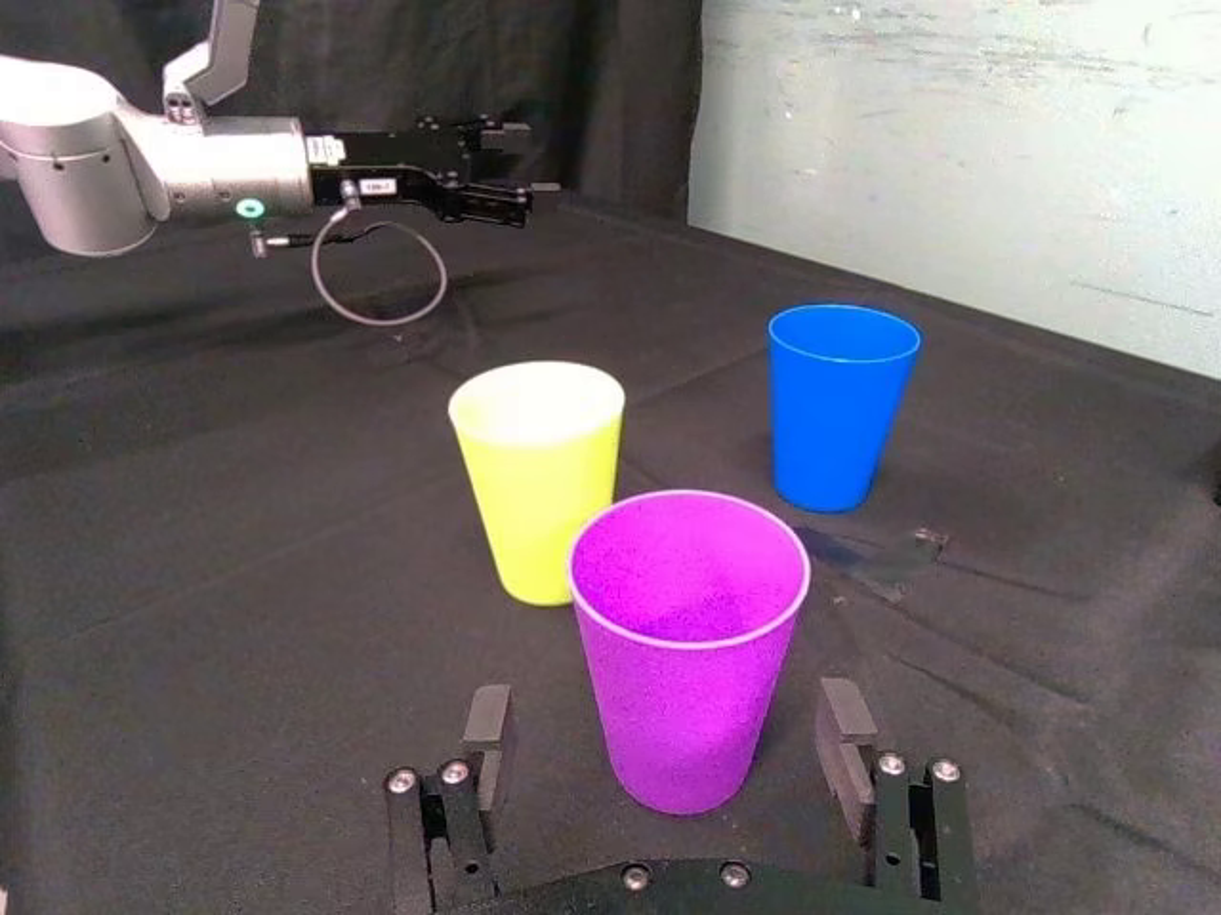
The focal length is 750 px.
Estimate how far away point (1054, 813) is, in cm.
22.1
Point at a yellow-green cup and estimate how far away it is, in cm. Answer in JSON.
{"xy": [558, 414], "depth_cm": 30.4}
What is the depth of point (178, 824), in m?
0.223
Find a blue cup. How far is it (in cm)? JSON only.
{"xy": [832, 361], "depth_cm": 29.9}
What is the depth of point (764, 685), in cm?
19.0
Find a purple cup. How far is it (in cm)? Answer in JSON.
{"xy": [689, 580], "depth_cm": 23.6}
